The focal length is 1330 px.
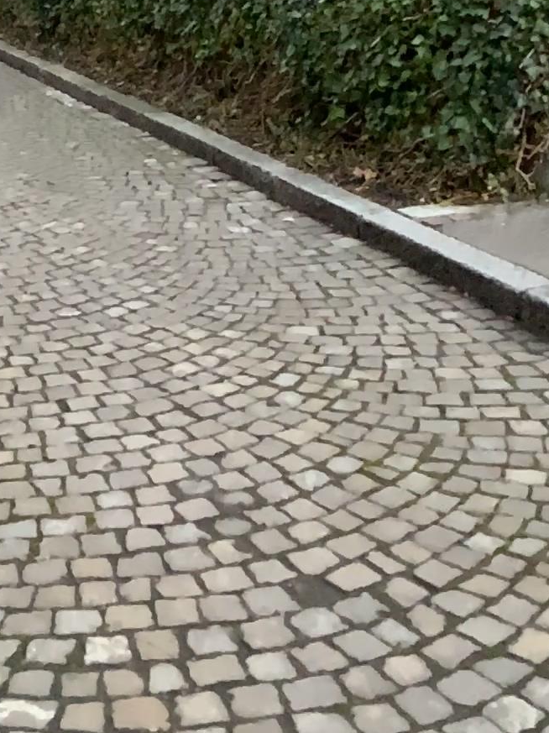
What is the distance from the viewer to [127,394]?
3854 millimetres

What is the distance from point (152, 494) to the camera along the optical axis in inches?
129

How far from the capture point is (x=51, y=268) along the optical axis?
4929mm

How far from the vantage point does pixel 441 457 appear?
3.51 m

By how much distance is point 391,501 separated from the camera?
327cm

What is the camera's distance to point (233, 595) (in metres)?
2.85

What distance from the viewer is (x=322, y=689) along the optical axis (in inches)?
100.0

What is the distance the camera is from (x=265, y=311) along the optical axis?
455 cm

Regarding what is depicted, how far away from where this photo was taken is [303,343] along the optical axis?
4.28 metres
